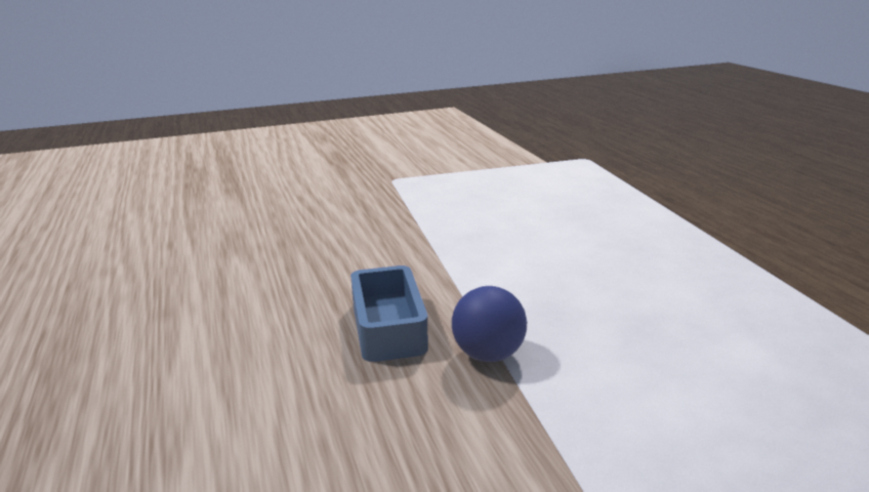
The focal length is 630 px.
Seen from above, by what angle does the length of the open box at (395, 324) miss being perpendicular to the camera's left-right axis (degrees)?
11 degrees
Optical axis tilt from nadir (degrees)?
64 degrees
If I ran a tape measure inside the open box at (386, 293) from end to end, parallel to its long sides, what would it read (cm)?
6 centimeters
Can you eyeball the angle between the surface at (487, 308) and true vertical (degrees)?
56 degrees
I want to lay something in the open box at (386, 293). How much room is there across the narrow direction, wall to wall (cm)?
3 centimeters
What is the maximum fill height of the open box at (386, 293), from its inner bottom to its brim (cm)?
2 centimeters
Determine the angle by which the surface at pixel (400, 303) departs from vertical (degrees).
89 degrees
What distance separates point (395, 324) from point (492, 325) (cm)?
6 centimeters
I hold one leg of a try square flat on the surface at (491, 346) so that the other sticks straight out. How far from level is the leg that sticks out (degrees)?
4 degrees
